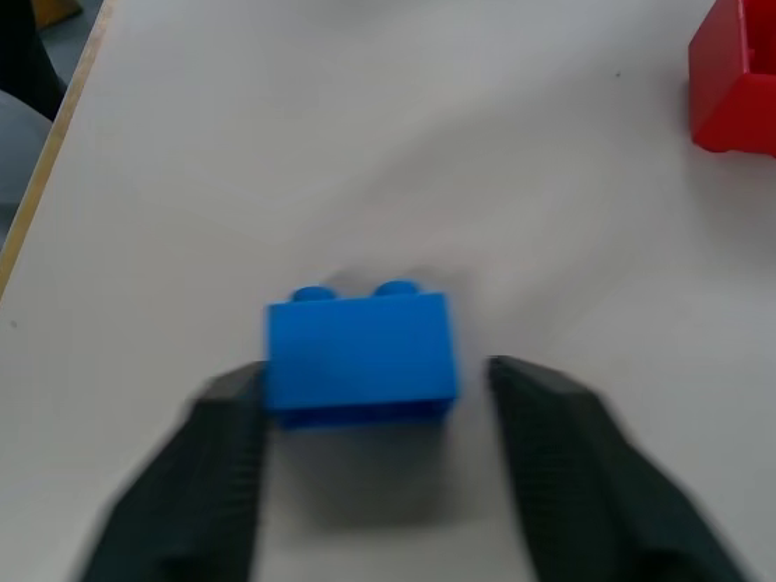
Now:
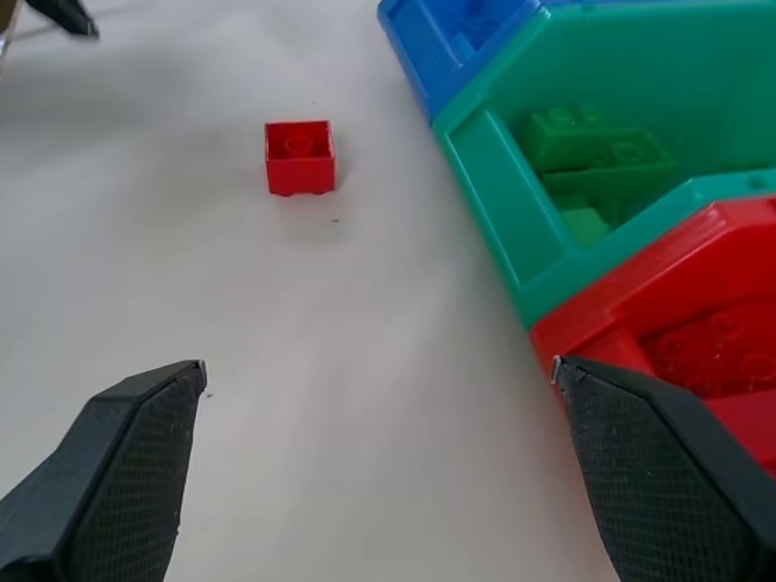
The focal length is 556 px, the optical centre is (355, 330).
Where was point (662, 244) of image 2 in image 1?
out of view
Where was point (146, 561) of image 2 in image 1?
on the gripper
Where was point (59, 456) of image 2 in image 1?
on the gripper
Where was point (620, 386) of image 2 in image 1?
on the gripper
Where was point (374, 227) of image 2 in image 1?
out of view
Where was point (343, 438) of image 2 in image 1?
out of view
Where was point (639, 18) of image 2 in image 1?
out of view
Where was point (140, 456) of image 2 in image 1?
on the gripper
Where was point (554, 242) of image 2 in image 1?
out of view
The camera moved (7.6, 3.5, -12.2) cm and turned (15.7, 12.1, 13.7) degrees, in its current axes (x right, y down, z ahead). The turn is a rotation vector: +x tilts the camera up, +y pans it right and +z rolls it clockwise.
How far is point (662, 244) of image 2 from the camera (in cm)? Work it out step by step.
In image 1: out of view, so can't triangulate
Depth by eye: about 15.7 cm
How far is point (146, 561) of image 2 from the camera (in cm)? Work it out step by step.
In image 1: it moves with the camera, so can't triangulate
Depth by eye: about 7.2 cm
